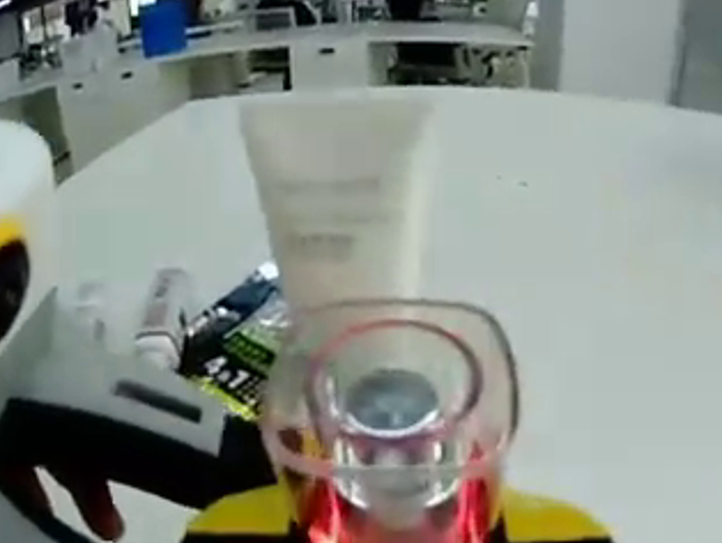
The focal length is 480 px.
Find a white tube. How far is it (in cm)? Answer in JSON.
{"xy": [339, 166], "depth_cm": 14.3}
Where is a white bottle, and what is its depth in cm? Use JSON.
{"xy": [169, 300], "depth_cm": 31.6}
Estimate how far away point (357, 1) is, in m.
4.286
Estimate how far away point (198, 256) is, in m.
0.431
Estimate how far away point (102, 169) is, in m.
0.686
